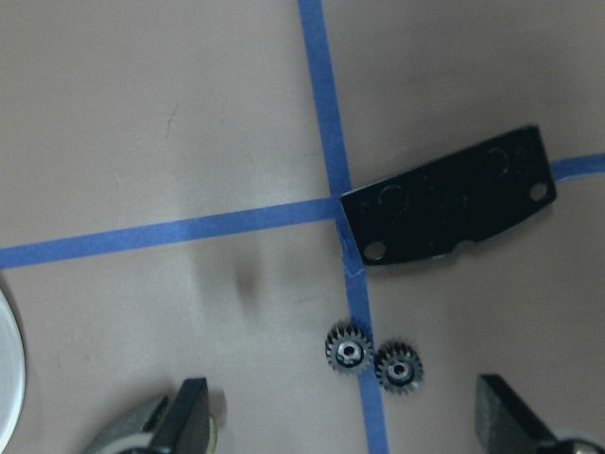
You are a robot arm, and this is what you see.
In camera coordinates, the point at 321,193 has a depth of 20.1 centimeters.
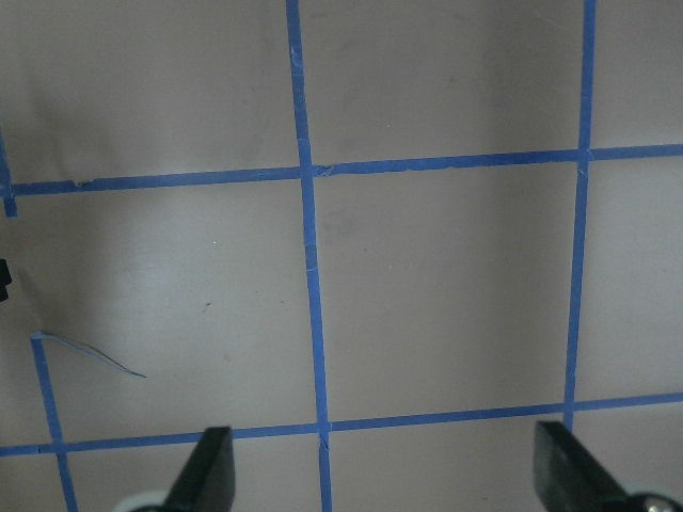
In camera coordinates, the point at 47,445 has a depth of 46.1 centimeters.
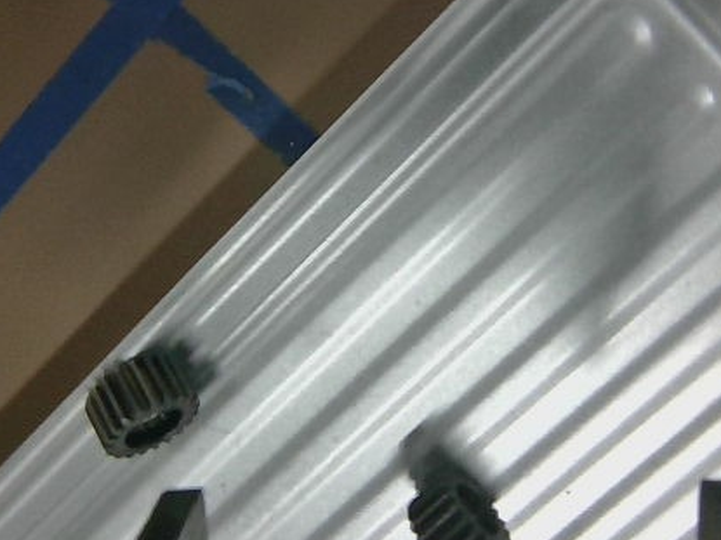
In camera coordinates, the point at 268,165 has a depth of 17.4 centimeters.
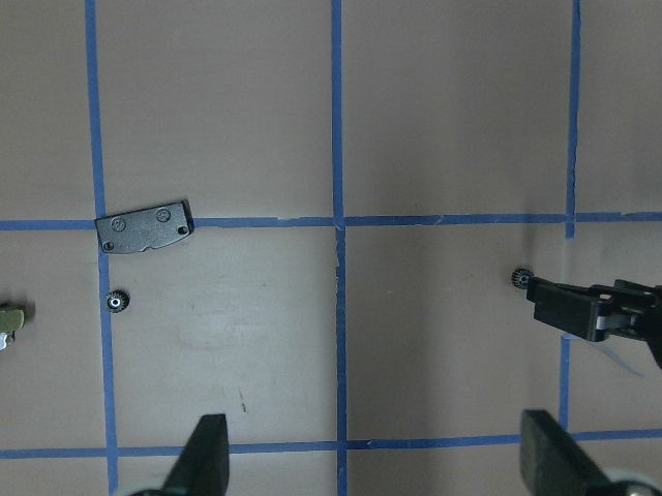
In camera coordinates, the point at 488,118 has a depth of 49.1 centimeters.
